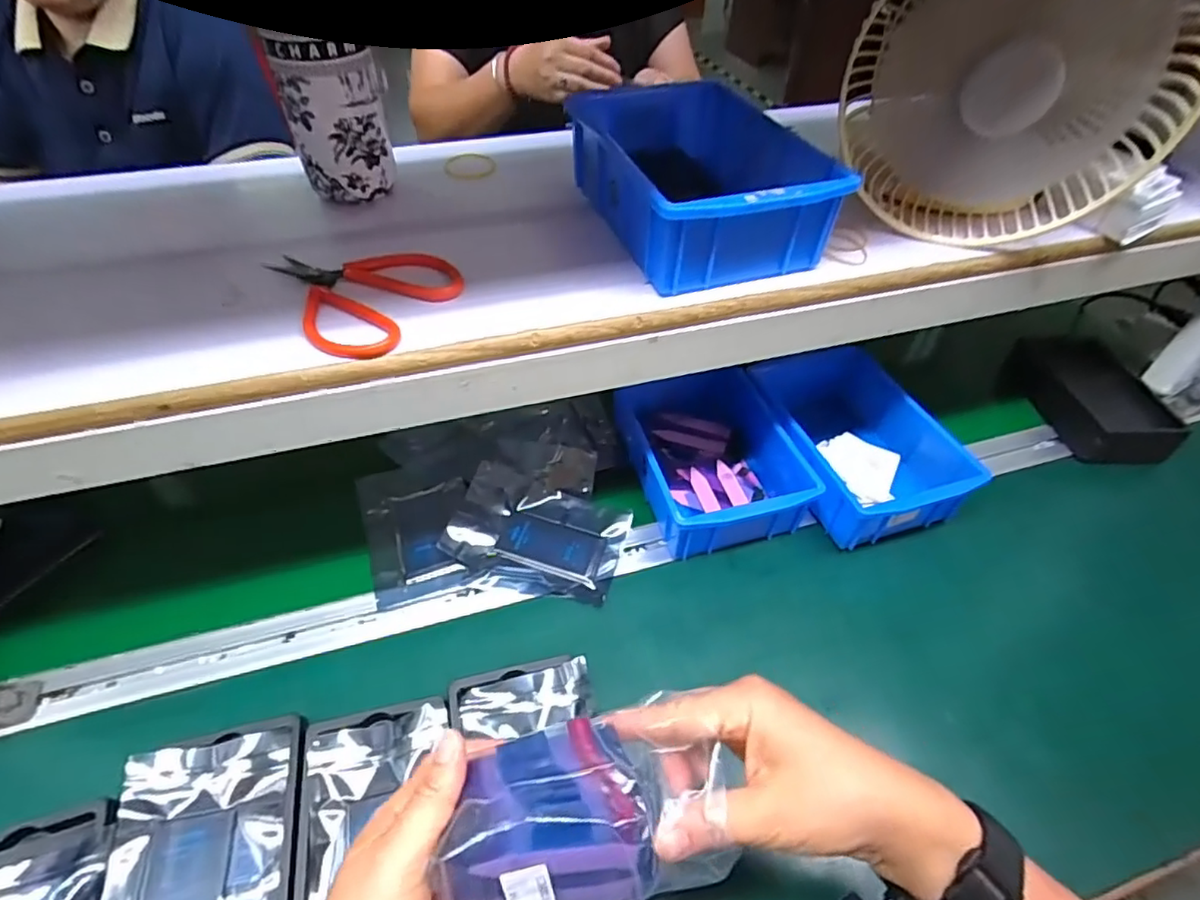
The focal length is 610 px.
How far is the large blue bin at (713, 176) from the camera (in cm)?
43.4
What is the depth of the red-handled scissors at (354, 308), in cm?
38.0
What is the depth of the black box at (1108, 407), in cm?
66.5
